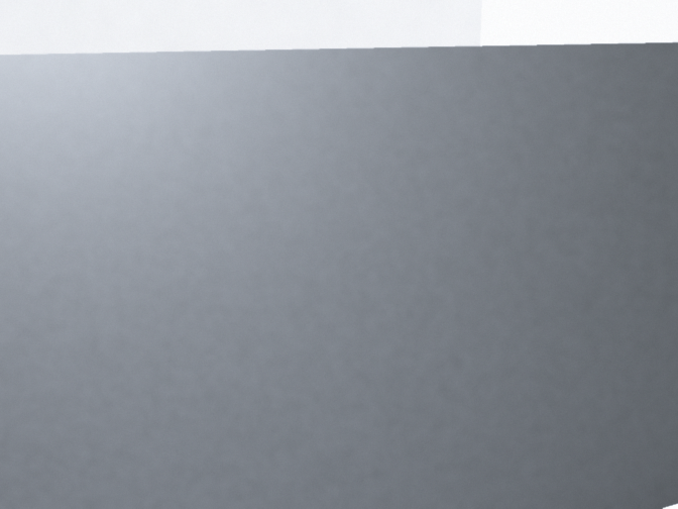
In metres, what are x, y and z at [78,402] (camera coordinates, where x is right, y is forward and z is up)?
(-0.085, 0.223, -0.048)

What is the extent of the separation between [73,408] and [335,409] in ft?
0.311

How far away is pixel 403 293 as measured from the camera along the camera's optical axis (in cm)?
26.2

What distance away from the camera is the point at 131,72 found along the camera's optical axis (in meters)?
0.205

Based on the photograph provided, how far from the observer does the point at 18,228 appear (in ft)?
0.666

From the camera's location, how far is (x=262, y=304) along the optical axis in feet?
0.789

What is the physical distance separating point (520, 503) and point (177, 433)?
6.38 inches

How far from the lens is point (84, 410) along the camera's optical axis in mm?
225

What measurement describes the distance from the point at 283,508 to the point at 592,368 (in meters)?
0.147

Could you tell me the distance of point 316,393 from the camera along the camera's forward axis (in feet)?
0.845

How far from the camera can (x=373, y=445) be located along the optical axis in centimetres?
27.4

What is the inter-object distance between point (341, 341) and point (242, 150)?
8.0 cm

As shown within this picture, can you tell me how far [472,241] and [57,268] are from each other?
150 millimetres

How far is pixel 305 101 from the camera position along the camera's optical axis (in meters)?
0.228

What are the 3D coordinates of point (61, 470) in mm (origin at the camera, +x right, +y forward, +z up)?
(-93, 226, -72)

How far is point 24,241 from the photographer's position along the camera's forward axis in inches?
8.05

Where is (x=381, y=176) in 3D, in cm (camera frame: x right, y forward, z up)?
(1.5, 24.6, 2.8)
